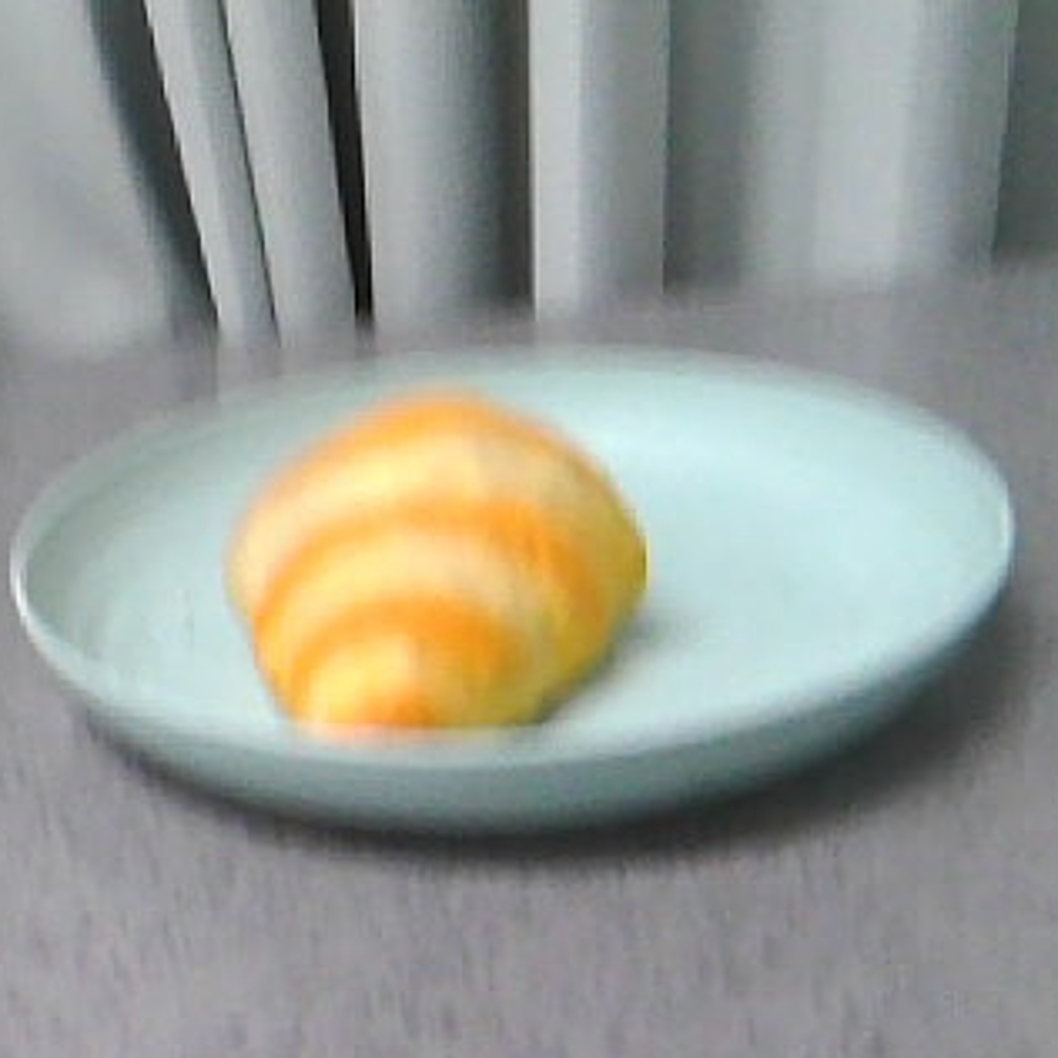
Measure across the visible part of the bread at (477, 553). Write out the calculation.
True span ≈ 7.6 cm
Edges: (256, 664), (612, 486)
Apparent span = √((612 - 256)² + (664 - 486)²) = 398 px
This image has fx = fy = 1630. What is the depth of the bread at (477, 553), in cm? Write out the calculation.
Distance = focal length × true span / apparent span = 1630 × 7.6 / 398 = 31.1 cm
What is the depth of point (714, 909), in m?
0.26
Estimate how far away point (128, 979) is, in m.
0.26
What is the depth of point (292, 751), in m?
0.27
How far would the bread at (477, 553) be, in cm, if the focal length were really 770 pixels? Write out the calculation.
Distance = focal length × true span / apparent span = 770 × 7.6 / 398 = 14.7 cm
